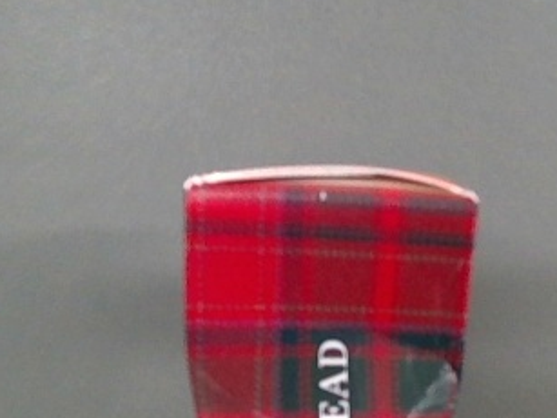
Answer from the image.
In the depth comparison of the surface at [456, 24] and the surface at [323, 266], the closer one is the surface at [323, 266].
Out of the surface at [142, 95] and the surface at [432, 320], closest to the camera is the surface at [432, 320].
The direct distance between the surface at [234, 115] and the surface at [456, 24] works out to 0.097 metres.
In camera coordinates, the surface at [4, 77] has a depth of 0.277 metres.
